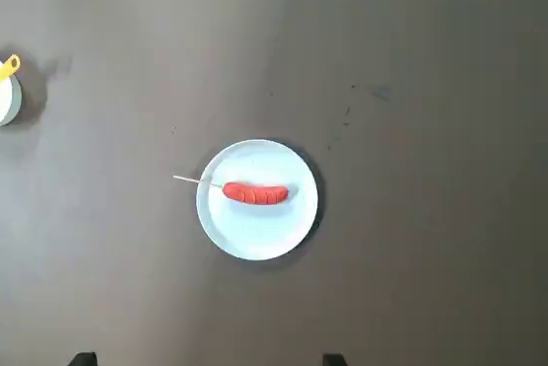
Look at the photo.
1. From where this photo was taken, how far away is the sausage located at [238, 191] (cm)? No need to be exact.
around 57 cm
2. Check whether the width of the plate located at [250, 232] is under 50 cm. Yes or no?
yes
